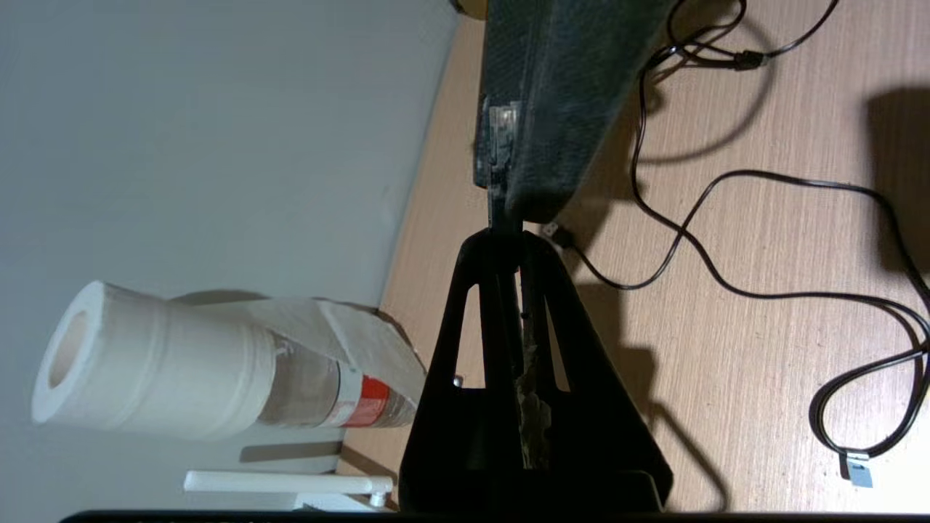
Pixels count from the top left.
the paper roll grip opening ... 3 inches
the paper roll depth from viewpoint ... 10 inches
